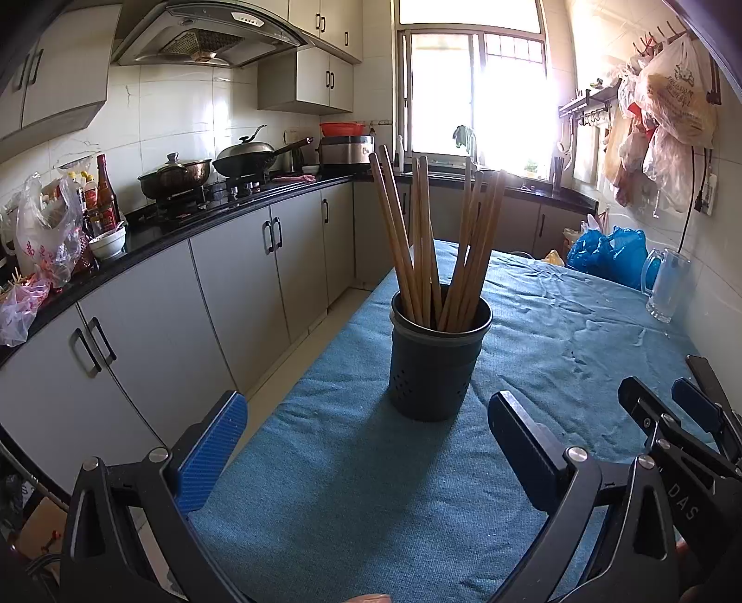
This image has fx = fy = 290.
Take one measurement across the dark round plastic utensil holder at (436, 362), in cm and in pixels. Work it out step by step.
Physical size ≈ 6.9 cm
Edge pixels: (391, 355), (476, 362)
Apparent size = √((476 - 391)² + (362 - 355)²) = 85 px
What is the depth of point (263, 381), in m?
1.21
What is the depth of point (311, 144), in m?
1.85
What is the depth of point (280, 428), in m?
0.23
